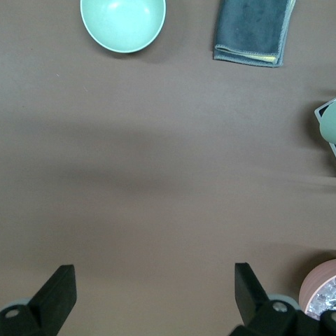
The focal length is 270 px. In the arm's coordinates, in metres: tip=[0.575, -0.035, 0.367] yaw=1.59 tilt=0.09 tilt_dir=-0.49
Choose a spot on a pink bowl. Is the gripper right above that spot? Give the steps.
Pink bowl: pixel (326, 280)
Going straight down, the gripper lands at: (174, 163)
Offset right in the picture ≈ 0.271 m
Offset up in the picture ≈ -0.198 m
Picture right, in the arm's axes = (cos(yaw), sin(yaw)) = (cos(1.59), sin(1.59)) = (-0.019, 1.000)
Picture up, in the arm's axes = (-sin(yaw), cos(yaw)) = (-1.000, -0.019)
Move = offset right × picture right + offset up × picture up = 0.271 × (-0.019, 1.000) + (-0.198) × (-1.000, -0.019) = (0.193, 0.275) m
Target = tip + move = (0.575, -0.035) + (0.193, 0.275) = (0.768, 0.240) m
Distance to move = √(0.193² + 0.275²) = 0.336 m
Lined up (within 0.02 m)? 0.336 ≥ 0.02, so no
